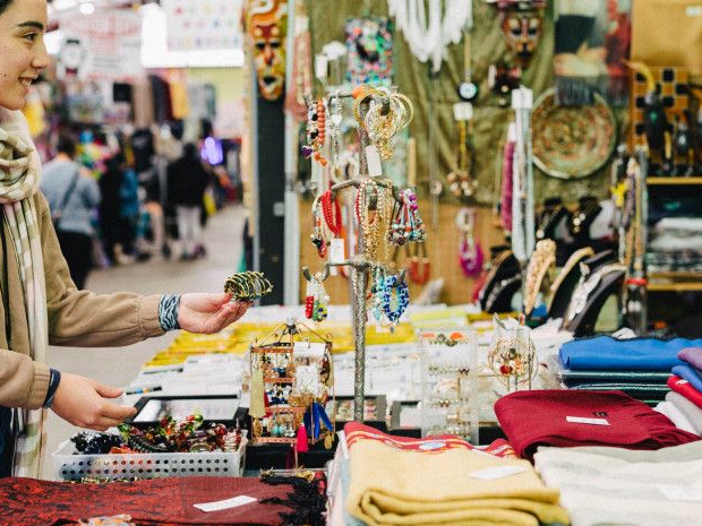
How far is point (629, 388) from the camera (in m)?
2.182
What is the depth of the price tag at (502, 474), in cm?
147.4
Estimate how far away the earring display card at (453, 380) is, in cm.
231.8
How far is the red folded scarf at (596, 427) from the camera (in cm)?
172.0
